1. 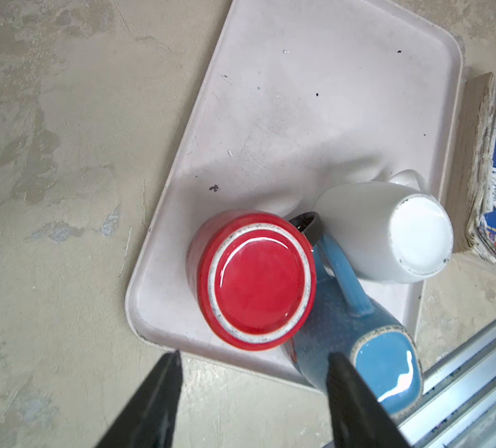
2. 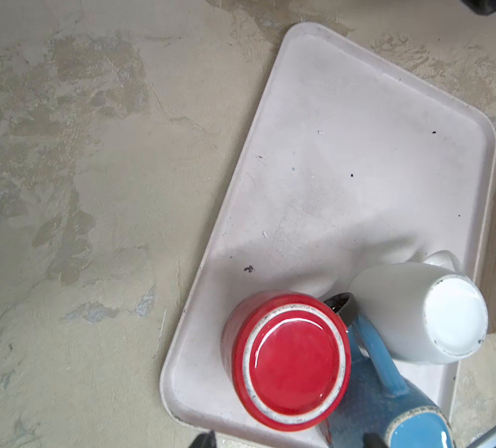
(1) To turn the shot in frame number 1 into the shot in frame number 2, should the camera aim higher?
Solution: yes
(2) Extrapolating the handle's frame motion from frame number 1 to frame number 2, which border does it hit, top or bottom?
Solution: bottom
